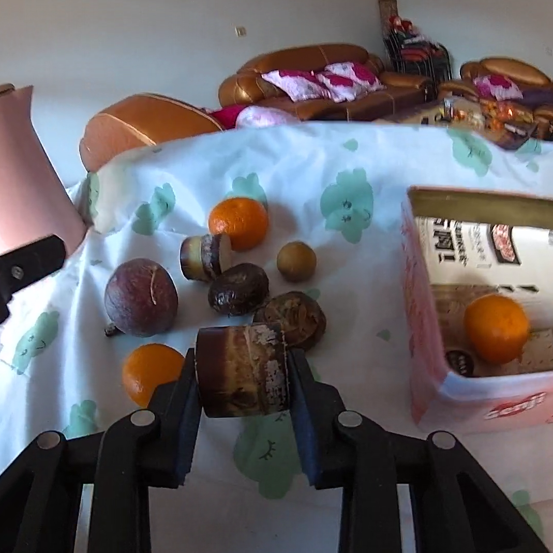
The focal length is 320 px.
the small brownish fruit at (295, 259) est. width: 3 cm
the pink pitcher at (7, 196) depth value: 26 cm
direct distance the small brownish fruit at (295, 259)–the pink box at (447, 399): 13 cm
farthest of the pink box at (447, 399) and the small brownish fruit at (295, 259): The small brownish fruit
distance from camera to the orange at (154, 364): 15 cm
